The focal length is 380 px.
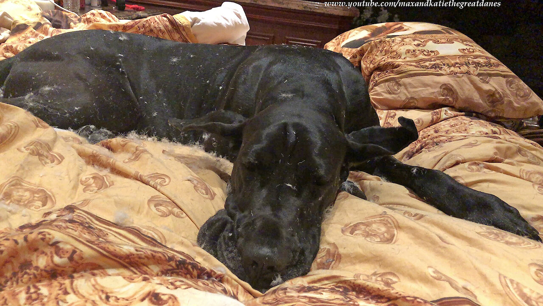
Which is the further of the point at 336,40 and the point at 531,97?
the point at 336,40

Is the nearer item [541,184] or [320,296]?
[320,296]

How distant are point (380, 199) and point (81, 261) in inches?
41.2

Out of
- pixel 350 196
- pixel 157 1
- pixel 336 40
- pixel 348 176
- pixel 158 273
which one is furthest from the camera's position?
pixel 157 1

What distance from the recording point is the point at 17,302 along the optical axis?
1.86ft

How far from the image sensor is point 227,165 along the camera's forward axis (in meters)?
1.56

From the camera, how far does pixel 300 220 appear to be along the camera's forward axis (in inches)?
41.8

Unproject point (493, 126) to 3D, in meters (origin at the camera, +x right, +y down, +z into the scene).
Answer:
(1.25, -0.15, 2.12)

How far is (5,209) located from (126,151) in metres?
0.56

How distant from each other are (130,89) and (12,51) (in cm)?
91

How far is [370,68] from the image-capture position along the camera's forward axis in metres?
2.49

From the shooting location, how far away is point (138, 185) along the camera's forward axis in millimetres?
1177

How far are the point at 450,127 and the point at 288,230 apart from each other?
4.80ft

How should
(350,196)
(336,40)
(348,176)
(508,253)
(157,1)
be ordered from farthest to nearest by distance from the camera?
1. (157,1)
2. (336,40)
3. (348,176)
4. (350,196)
5. (508,253)

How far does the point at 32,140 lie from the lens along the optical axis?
1.20 metres

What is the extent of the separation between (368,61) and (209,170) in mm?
1537

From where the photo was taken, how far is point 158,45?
6.76ft

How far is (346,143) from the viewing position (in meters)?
1.28

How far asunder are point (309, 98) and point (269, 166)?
378mm

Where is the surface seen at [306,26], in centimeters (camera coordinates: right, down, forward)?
(39, -139, 414)

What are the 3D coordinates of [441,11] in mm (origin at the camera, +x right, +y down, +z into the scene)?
(1344, -1119, 2969)

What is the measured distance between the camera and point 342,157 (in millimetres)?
1277

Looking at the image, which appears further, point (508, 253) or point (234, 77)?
point (234, 77)
